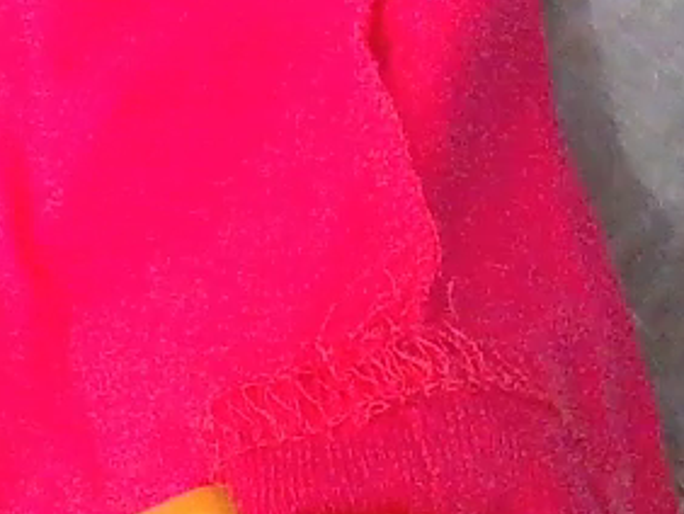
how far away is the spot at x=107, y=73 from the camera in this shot about 10.0 in
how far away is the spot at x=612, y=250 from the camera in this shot about 8.3 in
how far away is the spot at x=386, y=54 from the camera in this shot about 8.8 in
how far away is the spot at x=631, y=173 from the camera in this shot about 8.2 in
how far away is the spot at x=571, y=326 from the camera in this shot about 7.9 in
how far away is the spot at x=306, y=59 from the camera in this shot about 9.3 in
